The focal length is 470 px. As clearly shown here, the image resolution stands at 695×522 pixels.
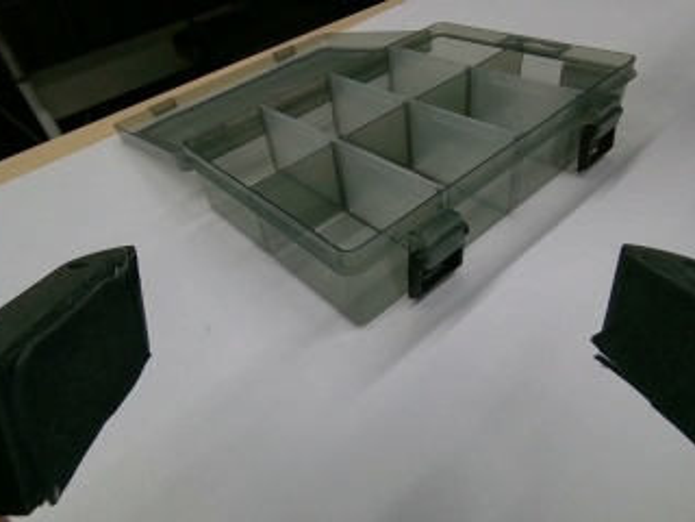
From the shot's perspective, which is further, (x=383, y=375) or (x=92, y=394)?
(x=383, y=375)

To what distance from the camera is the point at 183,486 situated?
0.149 meters

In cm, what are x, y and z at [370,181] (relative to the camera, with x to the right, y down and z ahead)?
(1.0, -3.5, 21.1)

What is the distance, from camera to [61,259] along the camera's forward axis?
24.6cm

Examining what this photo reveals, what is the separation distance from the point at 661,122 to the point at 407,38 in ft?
0.517

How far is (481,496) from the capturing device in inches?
5.34

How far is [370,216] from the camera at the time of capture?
226 millimetres

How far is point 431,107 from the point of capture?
225 millimetres

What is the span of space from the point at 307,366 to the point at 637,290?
0.122 metres

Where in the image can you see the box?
(402,164)

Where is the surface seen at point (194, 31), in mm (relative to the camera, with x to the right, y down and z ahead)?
(-408, -611, 1244)

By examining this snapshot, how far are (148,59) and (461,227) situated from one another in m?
1.573

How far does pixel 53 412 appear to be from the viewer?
0.217ft

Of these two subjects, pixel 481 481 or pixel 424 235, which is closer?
pixel 481 481

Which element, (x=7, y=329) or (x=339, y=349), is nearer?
(x=7, y=329)

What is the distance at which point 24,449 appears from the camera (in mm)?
61

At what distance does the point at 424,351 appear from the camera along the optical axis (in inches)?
6.88

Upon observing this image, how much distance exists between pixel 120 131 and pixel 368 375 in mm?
280
